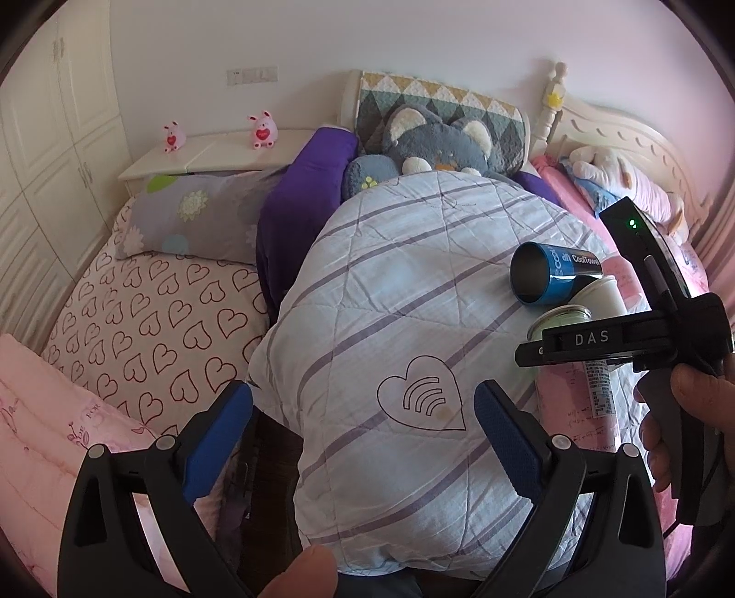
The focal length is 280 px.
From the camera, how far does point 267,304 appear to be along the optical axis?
73.3 centimetres

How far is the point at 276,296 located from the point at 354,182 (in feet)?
1.332

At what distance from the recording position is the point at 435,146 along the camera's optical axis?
0.799 meters

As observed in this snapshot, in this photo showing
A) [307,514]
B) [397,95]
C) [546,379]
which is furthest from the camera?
[397,95]

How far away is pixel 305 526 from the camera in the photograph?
224 mm

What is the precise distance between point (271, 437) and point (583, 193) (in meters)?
1.456

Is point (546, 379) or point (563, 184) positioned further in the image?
point (563, 184)

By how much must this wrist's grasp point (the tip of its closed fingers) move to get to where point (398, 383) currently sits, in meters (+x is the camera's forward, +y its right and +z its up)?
(0.073, 0.027, -0.025)

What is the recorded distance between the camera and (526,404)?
199 millimetres

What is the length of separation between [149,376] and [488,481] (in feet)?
2.579

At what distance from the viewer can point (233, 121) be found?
42.35 inches

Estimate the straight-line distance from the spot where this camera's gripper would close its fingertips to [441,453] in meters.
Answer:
0.100

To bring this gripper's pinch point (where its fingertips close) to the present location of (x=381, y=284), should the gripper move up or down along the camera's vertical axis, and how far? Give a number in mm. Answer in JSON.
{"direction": "up", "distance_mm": 51}

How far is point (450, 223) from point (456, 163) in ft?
2.063

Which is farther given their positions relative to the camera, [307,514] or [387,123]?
[387,123]

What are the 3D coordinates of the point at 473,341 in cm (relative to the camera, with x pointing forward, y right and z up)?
(23.3, 9.9, -3.3)

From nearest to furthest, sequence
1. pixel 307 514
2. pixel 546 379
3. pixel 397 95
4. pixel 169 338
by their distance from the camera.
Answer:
pixel 546 379 → pixel 307 514 → pixel 169 338 → pixel 397 95

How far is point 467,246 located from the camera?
0.315 meters

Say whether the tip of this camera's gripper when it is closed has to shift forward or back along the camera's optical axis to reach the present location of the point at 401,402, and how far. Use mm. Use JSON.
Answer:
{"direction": "forward", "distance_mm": 65}

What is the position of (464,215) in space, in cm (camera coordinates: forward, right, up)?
(35.5, 14.0, 11.8)

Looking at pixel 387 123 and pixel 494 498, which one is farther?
pixel 387 123

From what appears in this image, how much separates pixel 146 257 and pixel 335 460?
3.445ft

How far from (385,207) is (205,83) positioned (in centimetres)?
133.9

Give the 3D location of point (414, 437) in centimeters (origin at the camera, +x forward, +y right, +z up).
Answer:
(18.0, 3.7, -9.4)

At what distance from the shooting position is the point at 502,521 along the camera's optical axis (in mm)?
141

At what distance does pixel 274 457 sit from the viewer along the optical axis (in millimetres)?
707

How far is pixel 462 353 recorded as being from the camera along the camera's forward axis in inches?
8.84
